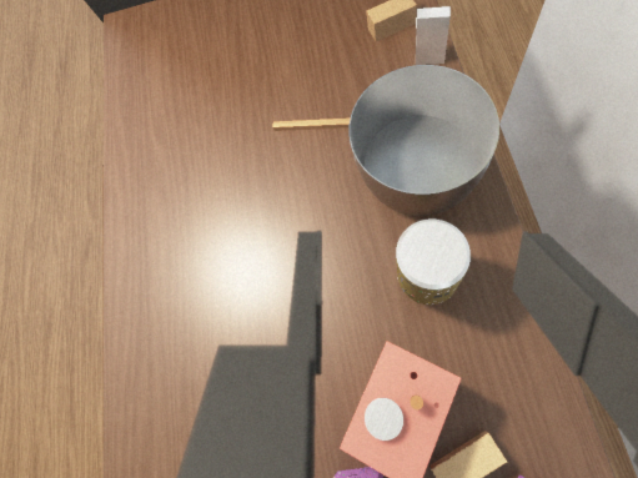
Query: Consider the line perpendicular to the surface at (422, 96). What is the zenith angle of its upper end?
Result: 83 deg
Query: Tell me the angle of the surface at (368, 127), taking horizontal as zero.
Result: 81 deg
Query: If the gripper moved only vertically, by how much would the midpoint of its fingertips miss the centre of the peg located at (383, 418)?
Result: 0.07 m
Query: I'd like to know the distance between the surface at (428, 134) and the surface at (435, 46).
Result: 0.12 m
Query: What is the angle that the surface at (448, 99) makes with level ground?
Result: 84 deg
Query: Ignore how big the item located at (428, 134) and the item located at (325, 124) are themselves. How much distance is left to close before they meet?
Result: 0.03 m
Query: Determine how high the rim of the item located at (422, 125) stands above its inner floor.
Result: 0.10 m
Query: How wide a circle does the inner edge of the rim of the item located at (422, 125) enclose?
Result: 0.17 m
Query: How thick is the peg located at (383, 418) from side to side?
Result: 0.04 m
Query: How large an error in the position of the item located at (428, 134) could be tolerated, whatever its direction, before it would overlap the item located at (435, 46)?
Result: 0.08 m
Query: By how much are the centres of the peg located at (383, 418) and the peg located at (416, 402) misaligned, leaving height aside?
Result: 0.04 m
